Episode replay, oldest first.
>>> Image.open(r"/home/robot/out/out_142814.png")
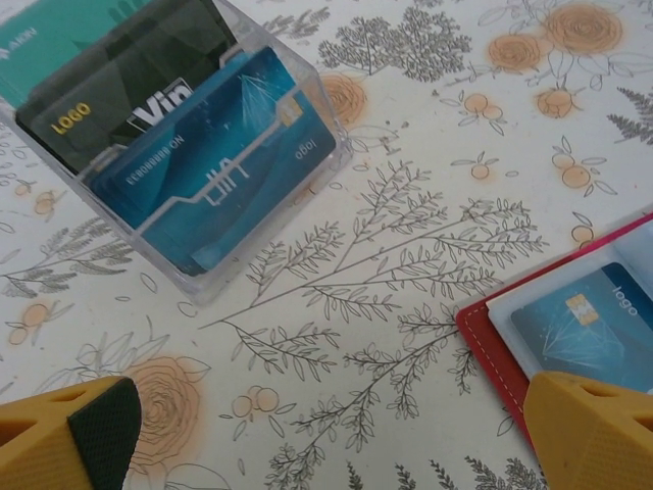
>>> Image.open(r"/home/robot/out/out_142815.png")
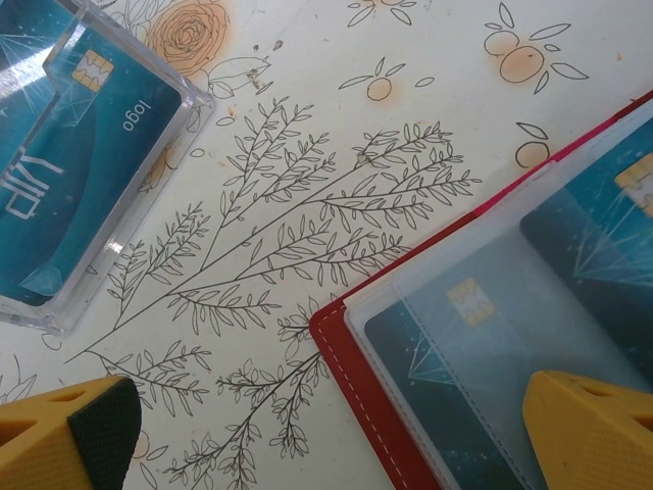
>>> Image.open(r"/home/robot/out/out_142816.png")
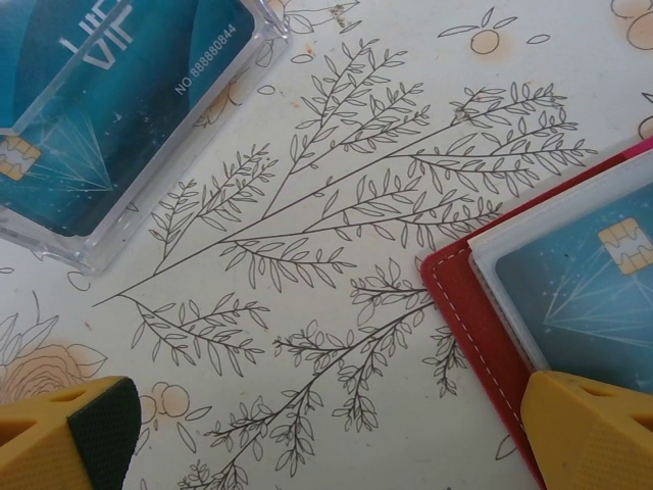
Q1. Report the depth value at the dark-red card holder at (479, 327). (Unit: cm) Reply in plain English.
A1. About 10.2 centimetres.

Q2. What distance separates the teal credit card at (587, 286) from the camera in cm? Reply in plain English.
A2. 9.1 centimetres.

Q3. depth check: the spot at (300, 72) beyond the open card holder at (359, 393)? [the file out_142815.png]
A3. Yes.

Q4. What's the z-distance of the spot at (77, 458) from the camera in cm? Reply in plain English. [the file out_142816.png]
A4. 7.3 centimetres from the camera.

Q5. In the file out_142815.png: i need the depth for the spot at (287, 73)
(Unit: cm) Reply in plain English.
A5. The camera is 14.5 centimetres from the spot at (287, 73).

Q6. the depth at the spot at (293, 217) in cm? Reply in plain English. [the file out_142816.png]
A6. Close to 12.2 centimetres.

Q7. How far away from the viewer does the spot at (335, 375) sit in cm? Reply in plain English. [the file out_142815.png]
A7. That's 11.7 centimetres.

